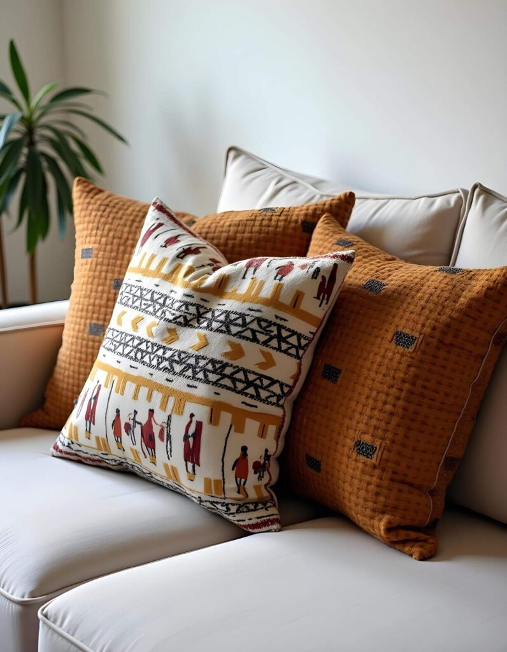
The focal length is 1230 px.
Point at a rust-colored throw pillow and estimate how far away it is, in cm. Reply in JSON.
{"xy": [113, 260], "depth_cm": 231.3}
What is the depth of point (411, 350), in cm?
188.5
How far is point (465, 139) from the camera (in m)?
2.42
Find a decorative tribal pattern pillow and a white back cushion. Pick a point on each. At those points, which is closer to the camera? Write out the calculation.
Decorative tribal pattern pillow: at (204, 369), depth ~ 195.1 cm
White back cushion: at (370, 212), depth ~ 225.9 cm
Depths: 195.1 < 225.9
Closer: decorative tribal pattern pillow
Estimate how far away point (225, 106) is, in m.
2.95
